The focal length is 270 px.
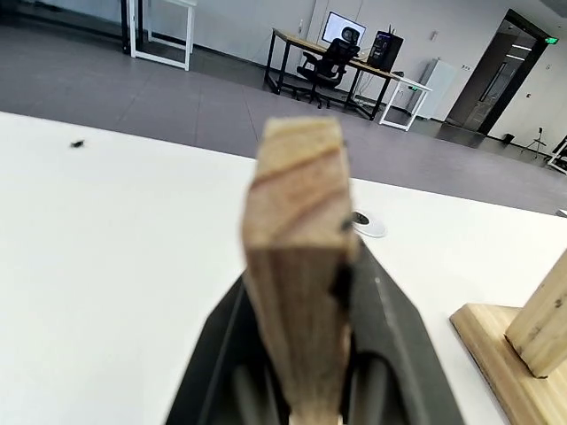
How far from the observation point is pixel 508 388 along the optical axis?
0.759ft

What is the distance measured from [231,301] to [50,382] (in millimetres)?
180

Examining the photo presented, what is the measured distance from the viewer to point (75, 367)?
172mm

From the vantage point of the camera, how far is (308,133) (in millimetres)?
77

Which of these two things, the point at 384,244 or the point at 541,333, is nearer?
the point at 541,333

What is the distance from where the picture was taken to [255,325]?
6.1 centimetres

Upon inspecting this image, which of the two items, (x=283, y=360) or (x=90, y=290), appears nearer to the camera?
(x=283, y=360)

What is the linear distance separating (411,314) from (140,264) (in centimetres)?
24.9

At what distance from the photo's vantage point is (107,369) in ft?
0.576

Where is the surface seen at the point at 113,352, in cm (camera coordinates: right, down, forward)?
(-12.3, 8.7, 18.5)

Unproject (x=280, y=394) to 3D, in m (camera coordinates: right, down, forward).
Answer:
(-0.003, 0.041, 0.065)

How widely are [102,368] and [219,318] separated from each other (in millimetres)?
169

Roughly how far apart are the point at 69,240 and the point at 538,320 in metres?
0.425

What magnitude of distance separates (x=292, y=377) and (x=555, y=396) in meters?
0.294

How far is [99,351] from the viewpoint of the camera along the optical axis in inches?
7.17

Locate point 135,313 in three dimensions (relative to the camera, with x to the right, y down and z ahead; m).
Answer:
(-0.123, 0.069, 0.209)

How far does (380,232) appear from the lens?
1.310 feet

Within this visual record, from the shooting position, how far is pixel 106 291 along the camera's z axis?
21.7 cm

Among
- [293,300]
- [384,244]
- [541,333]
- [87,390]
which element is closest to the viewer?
[293,300]

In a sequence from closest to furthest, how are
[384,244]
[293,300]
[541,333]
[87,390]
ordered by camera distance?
[293,300] → [87,390] → [541,333] → [384,244]

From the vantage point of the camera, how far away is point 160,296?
22.7 centimetres

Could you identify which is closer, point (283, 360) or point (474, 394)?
point (283, 360)

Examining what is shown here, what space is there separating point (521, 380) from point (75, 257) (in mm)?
400
